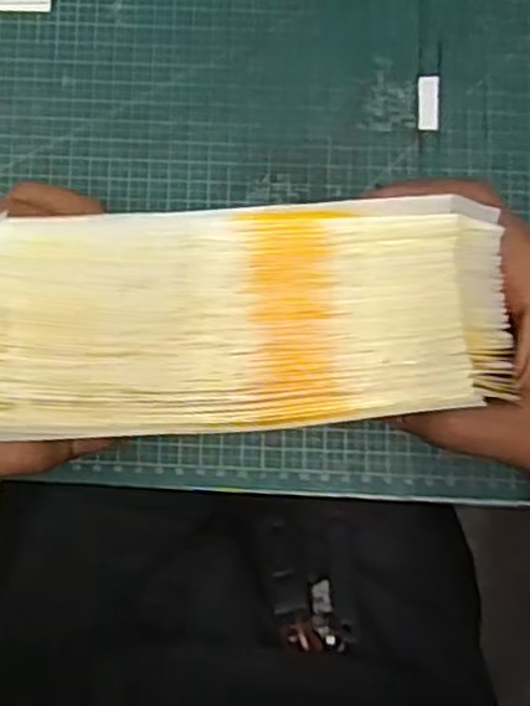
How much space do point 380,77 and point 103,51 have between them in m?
0.141

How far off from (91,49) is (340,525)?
325 millimetres

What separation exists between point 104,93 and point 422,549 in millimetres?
355

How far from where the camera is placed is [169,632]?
0.460 m

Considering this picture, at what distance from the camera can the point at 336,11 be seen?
1.301 feet

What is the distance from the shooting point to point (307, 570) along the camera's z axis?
0.506m

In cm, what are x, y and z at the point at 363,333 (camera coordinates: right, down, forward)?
(3.3, -0.8, 28.7)

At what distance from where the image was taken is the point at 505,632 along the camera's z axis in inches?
44.47

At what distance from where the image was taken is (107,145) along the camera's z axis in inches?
15.14

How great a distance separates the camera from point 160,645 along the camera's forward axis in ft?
1.492

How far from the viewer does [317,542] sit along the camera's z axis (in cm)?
51.9

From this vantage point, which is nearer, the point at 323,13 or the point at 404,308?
the point at 404,308

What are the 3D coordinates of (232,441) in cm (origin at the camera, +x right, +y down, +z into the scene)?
(-1.7, 4.1, 39.6)

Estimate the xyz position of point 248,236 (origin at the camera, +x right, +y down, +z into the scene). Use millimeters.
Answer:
(-6, -42, 279)

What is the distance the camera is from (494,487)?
1.349 ft

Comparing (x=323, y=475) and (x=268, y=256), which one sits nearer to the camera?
(x=268, y=256)

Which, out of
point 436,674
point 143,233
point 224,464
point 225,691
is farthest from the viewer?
point 436,674

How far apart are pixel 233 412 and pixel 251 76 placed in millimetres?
197

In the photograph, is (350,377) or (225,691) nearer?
(350,377)

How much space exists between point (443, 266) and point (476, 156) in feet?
0.460

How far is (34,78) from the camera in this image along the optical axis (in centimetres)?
38.1

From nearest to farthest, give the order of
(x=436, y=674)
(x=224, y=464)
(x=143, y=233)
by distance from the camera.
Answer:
(x=143, y=233) < (x=224, y=464) < (x=436, y=674)

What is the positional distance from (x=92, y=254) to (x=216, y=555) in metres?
0.272
